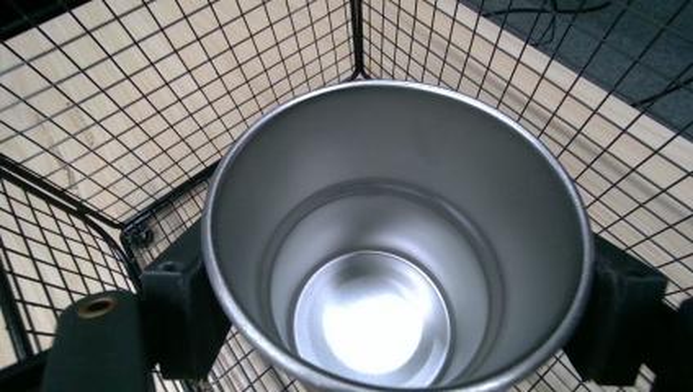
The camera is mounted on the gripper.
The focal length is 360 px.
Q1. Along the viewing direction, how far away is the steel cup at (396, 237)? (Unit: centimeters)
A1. 11.7

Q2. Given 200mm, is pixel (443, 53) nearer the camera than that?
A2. No

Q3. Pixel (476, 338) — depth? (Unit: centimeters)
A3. 9.4

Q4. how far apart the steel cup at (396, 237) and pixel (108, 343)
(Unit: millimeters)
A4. 84

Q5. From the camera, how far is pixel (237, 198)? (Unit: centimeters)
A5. 8.0

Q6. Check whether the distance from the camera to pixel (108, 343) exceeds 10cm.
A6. No

